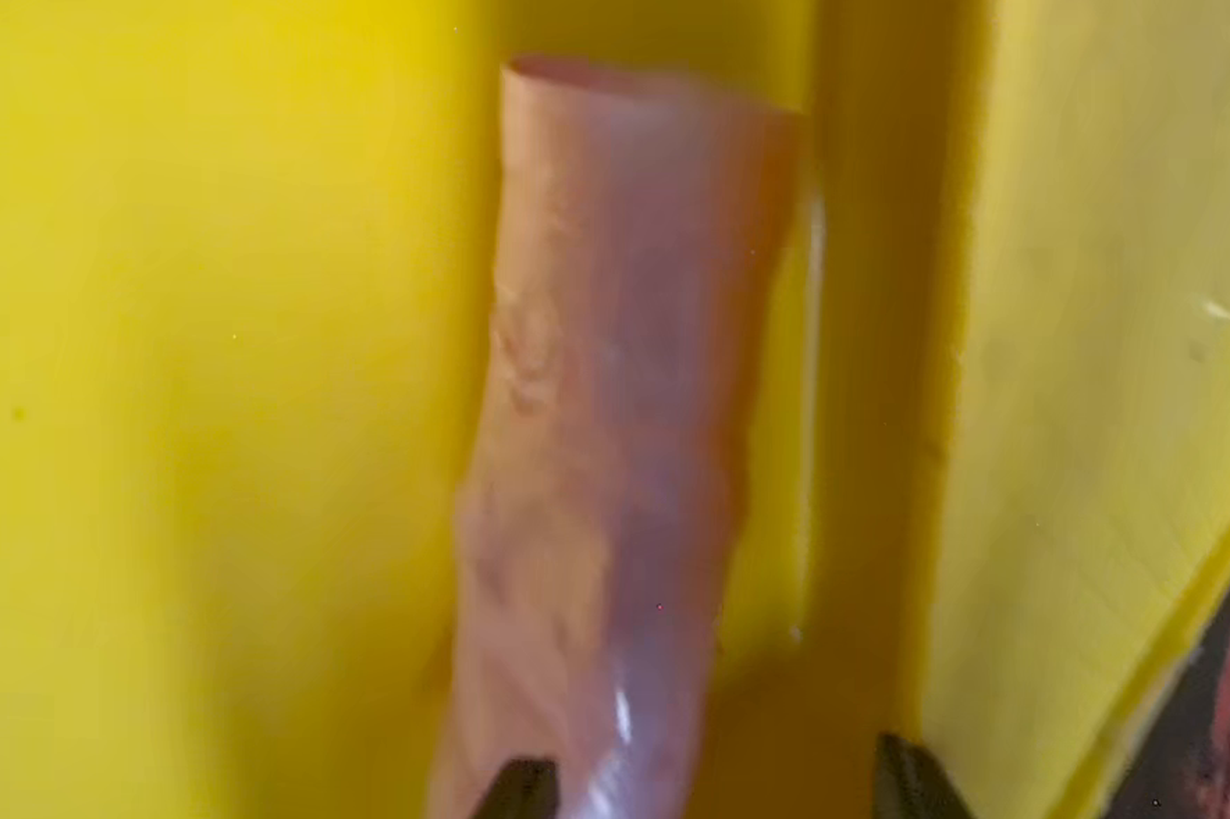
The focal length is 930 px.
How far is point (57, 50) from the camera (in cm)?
8.3
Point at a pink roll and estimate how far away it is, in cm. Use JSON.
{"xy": [626, 584], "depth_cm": 11.0}
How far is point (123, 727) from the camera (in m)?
0.105
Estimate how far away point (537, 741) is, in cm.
11.5
